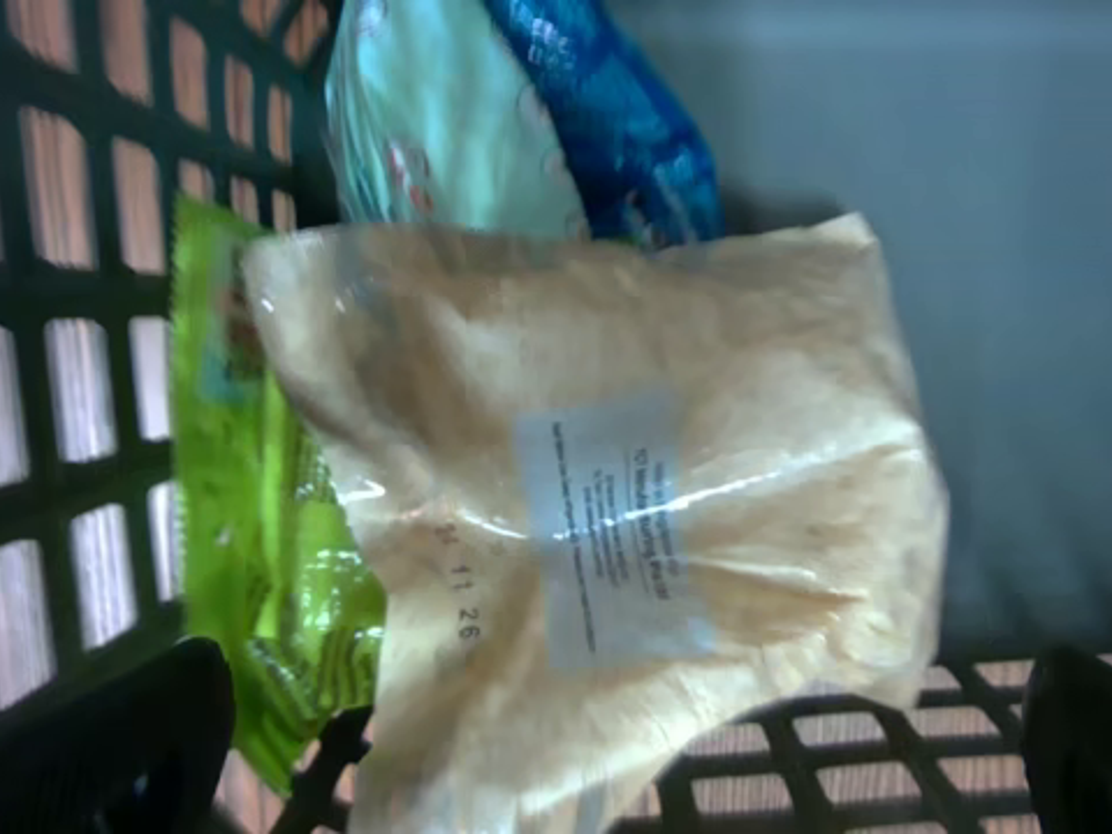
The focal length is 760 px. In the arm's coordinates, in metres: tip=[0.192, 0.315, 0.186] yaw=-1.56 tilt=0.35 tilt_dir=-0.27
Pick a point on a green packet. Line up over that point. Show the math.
Green packet: at (286, 601)
Spot straight below the gripper: (581, 536)
Offset right in the picture ≈ -0.073 m
Offset up in the picture ≈ -0.023 m
Picture right, in the arm's axes = (cos(yaw), sin(yaw)) = (cos(-1.56), sin(-1.56)) = (0.011, -1.000)
Picture up, in the arm's axes = (-sin(yaw), cos(yaw)) = (1.000, 0.011)
Move = offset right · picture right + offset up · picture up = -0.073 · (0.011, -1.000) + (-0.023) · (1.000, 0.011) = (-0.024, 0.073) m
Goal = tip + move = (0.192, 0.315) + (-0.024, 0.073) = (0.168, 0.388) m
Length of the move = √((-0.024)² + 0.073²) = 0.077 m
Already lined up (within 0.02 m)? 0.077 ≥ 0.02, so no
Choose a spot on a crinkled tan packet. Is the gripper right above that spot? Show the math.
Crinkled tan packet: at (610, 418)
Spot straight below the gripper: (581, 536)
Offset right in the picture ≈ 0.006 m
Offset up in the picture ≈ 0.026 m
Picture right, in the arm's axes = (cos(yaw), sin(yaw)) = (cos(-1.56), sin(-1.56)) = (0.011, -1.000)
Picture up, in the arm's axes = (-sin(yaw), cos(yaw)) = (1.000, 0.011)
Move = offset right · picture right + offset up · picture up = 0.006 · (0.011, -1.000) + 0.026 · (1.000, 0.011) = (0.026, -0.006) m
Goal = tip + move = (0.192, 0.315) + (0.026, -0.006) = (0.218, 0.309) m
Length of the move = √(0.026² + (-0.006)²) = 0.027 m
Lined up (within 0.02 m)? 0.027 ≥ 0.02, so no
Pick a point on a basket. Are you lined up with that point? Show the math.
Basket: at (154, 91)
Spot straight below the gripper: (581, 536)
Offset right in the picture ≈ -0.092 m
Offset up in the picture ≈ 0.096 m
Picture right, in the arm's axes = (cos(yaw), sin(yaw)) = (cos(-1.56), sin(-1.56)) = (0.011, -1.000)
Picture up, in the arm's axes = (-sin(yaw), cos(yaw)) = (1.000, 0.011)
Move = offset right · picture right + offset up · picture up = -0.092 · (0.011, -1.000) + 0.096 · (1.000, 0.011) = (0.095, 0.093) m
Goal = tip + move = (0.192, 0.315) + (0.095, 0.093) = (0.287, 0.408) m
Length of the move = √(0.095² + 0.093²) = 0.133 m
Lined up (within 0.02 m)? 0.133 ≥ 0.02, so no
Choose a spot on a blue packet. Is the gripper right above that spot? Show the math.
Blue packet: at (642, 170)
Spot straight below the gripper: (581, 536)
Offset right in the picture ≈ 0.021 m
Offset up in the picture ≈ 0.091 m
Picture right, in the arm's axes = (cos(yaw), sin(yaw)) = (cos(-1.56), sin(-1.56)) = (0.011, -1.000)
Picture up, in the arm's axes = (-sin(yaw), cos(yaw)) = (1.000, 0.011)
Move = offset right · picture right + offset up · picture up = 0.021 · (0.011, -1.000) + 0.091 · (1.000, 0.011) = (0.091, -0.020) m
Goal = tip + move = (0.192, 0.315) + (0.091, -0.020) = (0.283, 0.295) m
Length of the move = √(0.091² + (-0.020)²) = 0.093 m
Lined up (within 0.02 m)? 0.093 ≥ 0.02, so no
